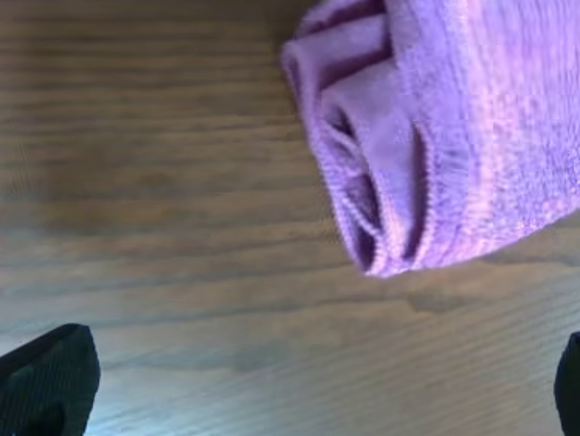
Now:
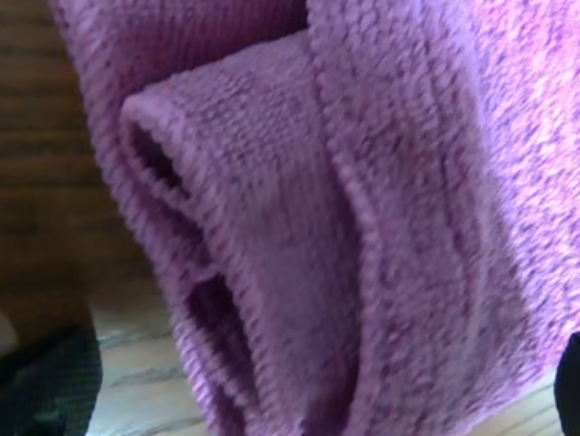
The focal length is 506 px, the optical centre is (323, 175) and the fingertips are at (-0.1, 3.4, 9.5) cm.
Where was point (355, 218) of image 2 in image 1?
[421, 138]
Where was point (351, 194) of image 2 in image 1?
[418, 128]
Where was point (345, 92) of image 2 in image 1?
[412, 83]
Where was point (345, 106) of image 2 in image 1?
[413, 89]
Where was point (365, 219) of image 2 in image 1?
[425, 139]
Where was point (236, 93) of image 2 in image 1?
[366, 86]
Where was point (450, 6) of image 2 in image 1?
[459, 40]
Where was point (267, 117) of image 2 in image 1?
[381, 96]
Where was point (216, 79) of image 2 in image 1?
[356, 81]
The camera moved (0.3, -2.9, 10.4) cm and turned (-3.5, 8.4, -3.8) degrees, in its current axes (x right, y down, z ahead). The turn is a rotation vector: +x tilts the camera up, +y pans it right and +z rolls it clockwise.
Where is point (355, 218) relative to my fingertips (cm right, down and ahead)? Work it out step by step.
Match in image 1: (421, 138)
Lens distortion: small
With the camera's turn undone = (421, 138) rotated by (3.5, -8.4, 3.8) degrees = (349, 112)
Parallax in y = 112 - 218 = -106 px
Pixels from centre = 112 - 175 = -63 px
Depth = (focal length * move down - pixels from centre * move ahead) / parallax = (506 * (-2.9) - (-63) * 10.4) / (-106) = (-1467.4 - (-655.2)) / (-106) = -812.2 / (-106) = 7.7 cm
Right of the camera = (x - centre x) * depth / focal length = (355 - 323) * 7.7 / 506 = 0.5 cm
Down from the camera = (y - centre y) * depth / focal length = (218 - 175) * 7.7 / 506 = 0.7 cm
Offset = (right, down, depth) - fingertips = (0.5, 0.7, 7.7) - (-0.1, 3.4, 9.5) = (0.6, -2.7, -1.8) cm
Between the fingers? no
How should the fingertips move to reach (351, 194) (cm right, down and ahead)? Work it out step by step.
Match in image 1: (418, 128)
Lens distortion: small
With the camera's turn undone = (418, 128) rotated by (3.5, -8.4, 3.8) degrees = (347, 102)
Parallax in y = 102 - 194 = -92 px
Pixels from centre = 102 - 175 = -73 px
Depth = (focal length * move down - pixels from centre * move ahead) / parallax = (506 * (-2.9) - (-73) * 10.4) / (-92) = (-1467.4 - (-759.2)) / (-92) = -708.2 / (-92) = 7.7 cm
Right of the camera = (x - centre x) * depth / focal length = (351 - 323) * 7.7 / 506 = 0.4 cm
Down from the camera = (y - centre y) * depth / focal length = (194 - 175) * 7.7 / 506 = 0.3 cm
Offset = (right, down, depth) - fingertips = (0.4, 0.3, 7.7) - (-0.1, 3.4, 9.5) = (0.5, -3.1, -1.8) cm
Between the fingers? no
